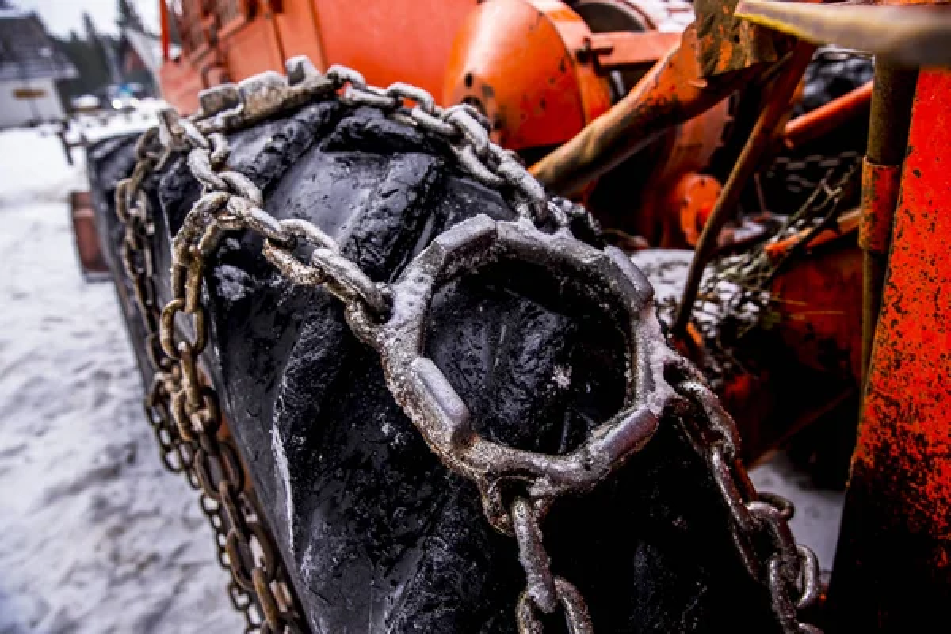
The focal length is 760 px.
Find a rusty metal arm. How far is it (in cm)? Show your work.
Position in the image: (742, 176)
Edge pixels: (672, 332), (805, 43)
Span in the image = sqrt((805 - 672)**2 + (332 - 43)**2) = 318 px
Actual span ~ 50.0 cm
Distance from the camera = focal length * actual span / span in the image = 760 * 50.0 / 318 = 119.5 cm
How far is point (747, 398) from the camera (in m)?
1.483
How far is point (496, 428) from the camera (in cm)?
83.4
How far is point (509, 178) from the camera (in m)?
0.972
